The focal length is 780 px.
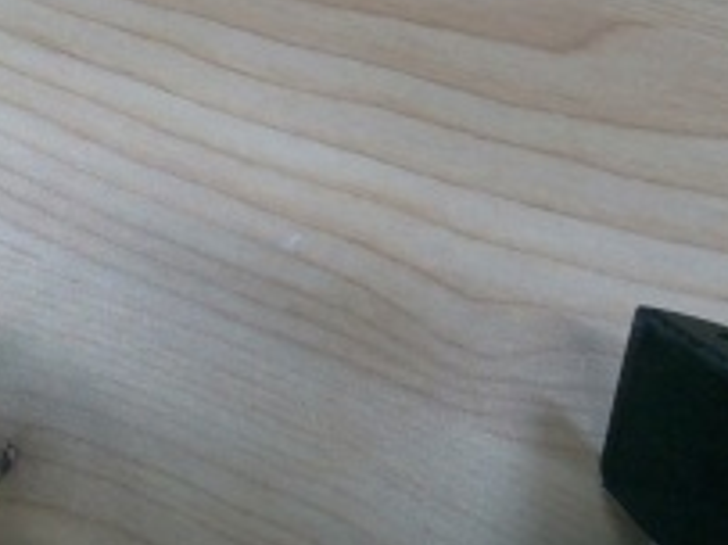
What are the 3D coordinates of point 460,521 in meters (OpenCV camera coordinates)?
(0.012, 0.031, 0.099)

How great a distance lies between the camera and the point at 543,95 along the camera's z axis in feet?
0.46

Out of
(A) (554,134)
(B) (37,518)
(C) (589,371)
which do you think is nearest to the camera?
(B) (37,518)

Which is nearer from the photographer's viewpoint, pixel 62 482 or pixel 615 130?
pixel 62 482

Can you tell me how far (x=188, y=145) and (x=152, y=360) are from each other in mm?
38

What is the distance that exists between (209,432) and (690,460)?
2.15 inches

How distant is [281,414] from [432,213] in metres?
0.04

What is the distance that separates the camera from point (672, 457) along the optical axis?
85mm

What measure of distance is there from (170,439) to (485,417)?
0.138ft

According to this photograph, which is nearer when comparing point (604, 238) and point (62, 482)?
point (62, 482)

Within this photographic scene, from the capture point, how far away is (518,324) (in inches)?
4.55

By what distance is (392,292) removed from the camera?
11.5 centimetres

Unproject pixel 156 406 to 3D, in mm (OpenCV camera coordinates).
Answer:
(-28, 18, 100)

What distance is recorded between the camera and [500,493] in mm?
102

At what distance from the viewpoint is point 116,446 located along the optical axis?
97 mm

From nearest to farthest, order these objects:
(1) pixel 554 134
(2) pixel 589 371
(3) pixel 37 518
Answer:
1. (3) pixel 37 518
2. (2) pixel 589 371
3. (1) pixel 554 134

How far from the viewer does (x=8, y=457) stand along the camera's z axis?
0.306 ft

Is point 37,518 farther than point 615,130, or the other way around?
point 615,130

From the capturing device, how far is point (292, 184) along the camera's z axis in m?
0.12

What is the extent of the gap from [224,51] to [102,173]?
0.107 ft

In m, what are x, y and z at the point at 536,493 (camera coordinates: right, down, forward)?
(0.021, 0.028, 0.103)

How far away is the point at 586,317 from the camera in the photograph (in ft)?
0.39
